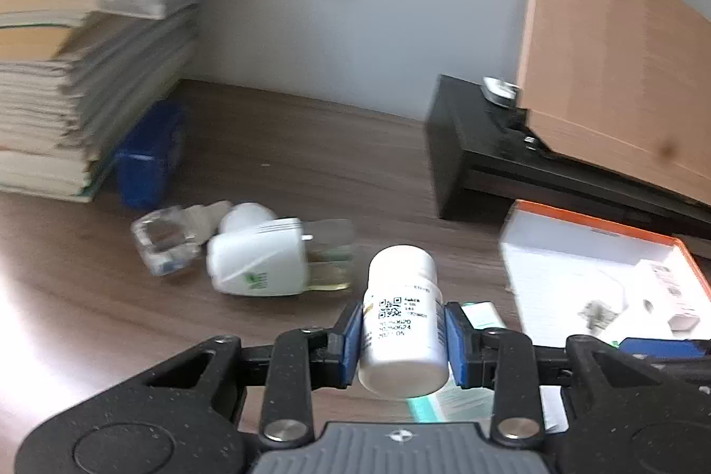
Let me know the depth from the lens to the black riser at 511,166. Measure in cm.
33.6 cm
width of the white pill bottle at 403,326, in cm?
2.9 cm
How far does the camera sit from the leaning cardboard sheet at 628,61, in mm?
374 mm
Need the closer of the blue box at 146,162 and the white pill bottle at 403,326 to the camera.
the white pill bottle
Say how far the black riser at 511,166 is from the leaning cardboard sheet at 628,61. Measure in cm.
21.5 cm
